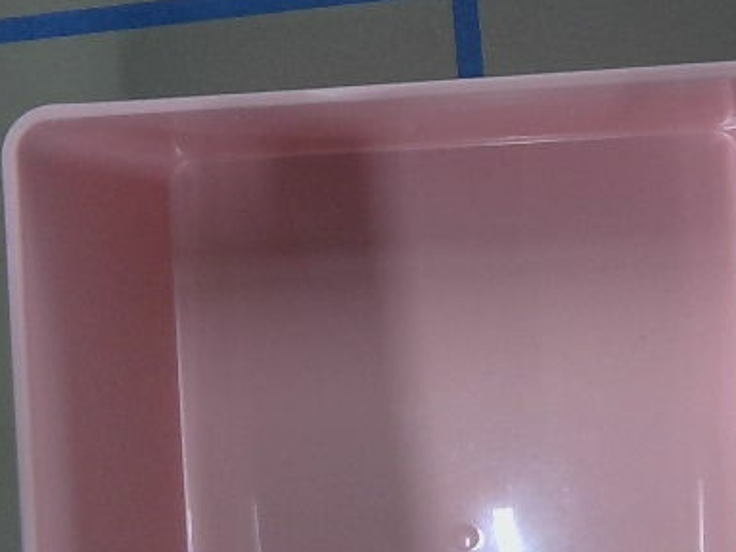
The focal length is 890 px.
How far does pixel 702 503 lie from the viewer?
33.8cm

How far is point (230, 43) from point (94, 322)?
12.5cm

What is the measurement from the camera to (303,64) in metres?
0.35

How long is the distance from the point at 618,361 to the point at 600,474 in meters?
0.04

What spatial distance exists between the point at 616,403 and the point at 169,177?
0.643 feet

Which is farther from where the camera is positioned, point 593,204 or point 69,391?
point 593,204

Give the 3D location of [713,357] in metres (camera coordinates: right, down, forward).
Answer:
(0.131, 0.031, 0.333)

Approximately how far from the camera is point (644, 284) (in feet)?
1.10

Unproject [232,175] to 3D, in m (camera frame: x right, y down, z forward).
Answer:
(-0.054, -0.040, 0.355)

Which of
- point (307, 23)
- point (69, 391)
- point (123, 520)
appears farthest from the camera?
point (307, 23)

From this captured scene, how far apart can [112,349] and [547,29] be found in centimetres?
19.9

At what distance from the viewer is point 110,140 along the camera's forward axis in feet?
0.96

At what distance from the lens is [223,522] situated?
1.206 feet

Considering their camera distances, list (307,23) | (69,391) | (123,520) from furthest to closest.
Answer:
(307,23), (123,520), (69,391)

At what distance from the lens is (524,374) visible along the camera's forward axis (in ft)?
1.13

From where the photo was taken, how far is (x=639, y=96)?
10.16 inches

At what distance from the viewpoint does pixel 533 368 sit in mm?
344

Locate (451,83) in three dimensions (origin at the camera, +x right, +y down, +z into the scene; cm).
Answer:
(2.3, -5.3, 24.1)

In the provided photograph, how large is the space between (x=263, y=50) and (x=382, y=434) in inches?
6.28

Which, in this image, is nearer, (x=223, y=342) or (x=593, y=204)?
(x=593, y=204)

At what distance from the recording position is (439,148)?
34.1 cm

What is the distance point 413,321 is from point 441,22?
118 millimetres

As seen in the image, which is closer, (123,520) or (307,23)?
(123,520)
